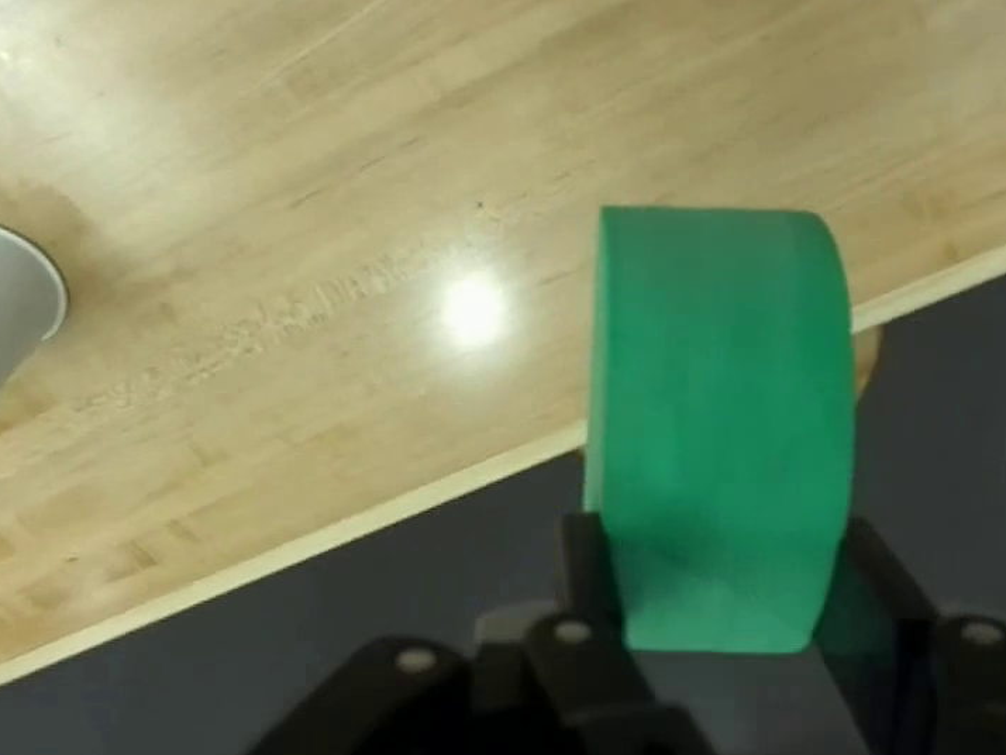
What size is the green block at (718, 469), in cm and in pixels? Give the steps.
Physical size ≈ 7.4 cm
Endpoints: (713, 652), (727, 209)
Apparent size = √((727 - 713)² + (652 - 209)²) = 443 px
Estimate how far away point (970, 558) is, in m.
2.283
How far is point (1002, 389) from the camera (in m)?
1.966
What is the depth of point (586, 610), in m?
0.133
